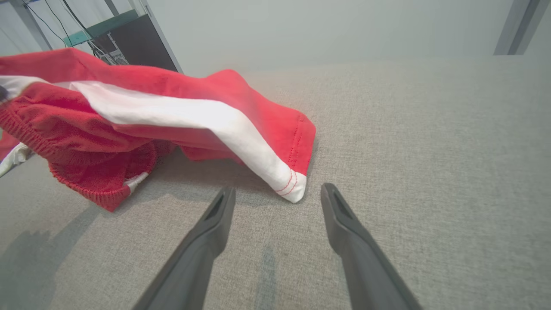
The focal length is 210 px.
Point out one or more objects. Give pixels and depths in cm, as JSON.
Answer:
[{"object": "garment", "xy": [292, 189], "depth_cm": 14.6}]

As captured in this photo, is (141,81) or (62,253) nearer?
(141,81)

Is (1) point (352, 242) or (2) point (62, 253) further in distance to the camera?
(2) point (62, 253)

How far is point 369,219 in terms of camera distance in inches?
5.12

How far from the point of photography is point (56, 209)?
22.6 cm

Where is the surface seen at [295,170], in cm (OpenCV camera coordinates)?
(1.4, -0.2, 15.3)

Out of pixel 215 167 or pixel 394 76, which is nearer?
pixel 215 167

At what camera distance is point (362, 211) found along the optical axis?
13.5 centimetres

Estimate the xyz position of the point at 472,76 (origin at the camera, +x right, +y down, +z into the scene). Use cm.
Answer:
(21.1, -10.4, 21.8)

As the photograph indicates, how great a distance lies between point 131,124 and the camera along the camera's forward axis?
0.13m

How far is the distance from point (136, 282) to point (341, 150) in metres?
0.18

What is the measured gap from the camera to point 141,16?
4.368 feet

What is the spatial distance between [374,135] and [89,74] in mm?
227

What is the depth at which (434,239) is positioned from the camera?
114 millimetres

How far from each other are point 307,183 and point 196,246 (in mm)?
105

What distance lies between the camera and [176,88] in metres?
0.14

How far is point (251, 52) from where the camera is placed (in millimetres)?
663

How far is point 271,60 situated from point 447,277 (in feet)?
2.28
